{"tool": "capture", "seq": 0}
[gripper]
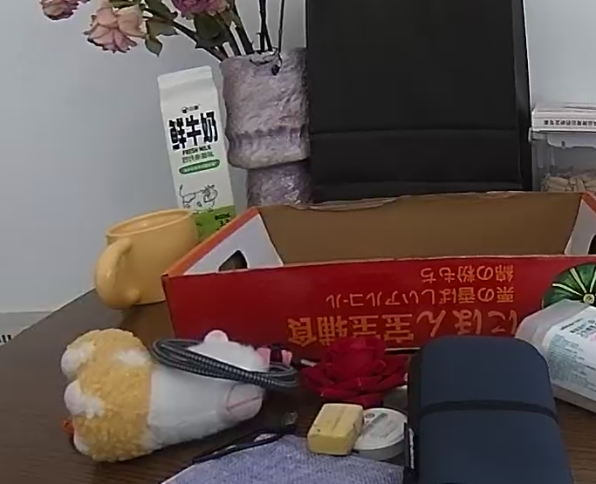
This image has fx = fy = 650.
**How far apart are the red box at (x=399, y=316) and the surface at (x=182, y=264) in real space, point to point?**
6.6 inches

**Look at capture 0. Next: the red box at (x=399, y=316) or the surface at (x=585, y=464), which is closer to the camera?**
the surface at (x=585, y=464)

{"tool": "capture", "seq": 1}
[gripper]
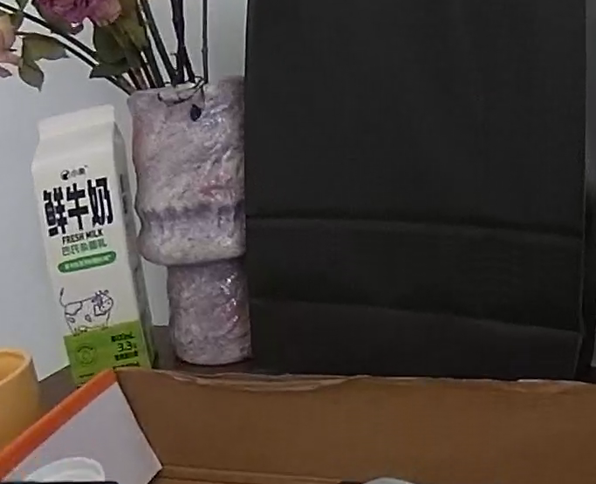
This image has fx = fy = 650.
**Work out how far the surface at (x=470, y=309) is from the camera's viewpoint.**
16.6 inches

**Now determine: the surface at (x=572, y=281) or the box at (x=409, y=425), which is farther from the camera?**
the surface at (x=572, y=281)

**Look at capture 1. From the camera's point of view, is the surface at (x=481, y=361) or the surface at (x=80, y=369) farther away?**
the surface at (x=80, y=369)

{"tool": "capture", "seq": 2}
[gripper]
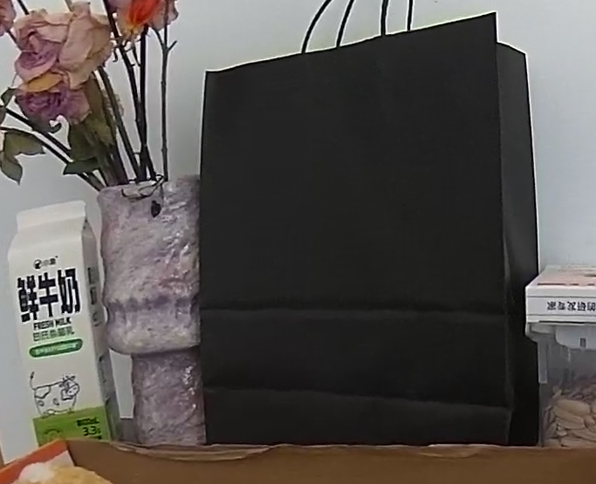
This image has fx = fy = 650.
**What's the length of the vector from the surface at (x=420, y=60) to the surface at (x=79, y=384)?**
15.1 inches

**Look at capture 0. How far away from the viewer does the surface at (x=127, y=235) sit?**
24.8 inches

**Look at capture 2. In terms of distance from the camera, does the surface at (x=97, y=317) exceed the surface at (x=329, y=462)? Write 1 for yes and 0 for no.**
1

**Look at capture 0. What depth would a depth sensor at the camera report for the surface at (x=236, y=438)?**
13.8 inches

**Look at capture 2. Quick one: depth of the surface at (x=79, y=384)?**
21.6 inches

